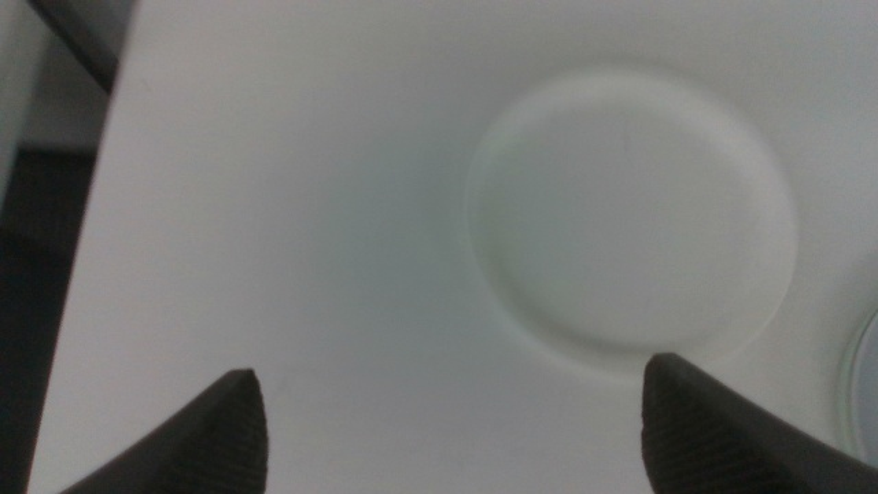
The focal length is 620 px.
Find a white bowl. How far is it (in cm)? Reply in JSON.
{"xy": [631, 227], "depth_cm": 36.3}
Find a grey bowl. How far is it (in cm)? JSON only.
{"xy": [864, 389], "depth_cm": 34.0}
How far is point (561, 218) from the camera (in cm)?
36.3
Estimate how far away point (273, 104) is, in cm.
37.7
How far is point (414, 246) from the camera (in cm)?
35.6
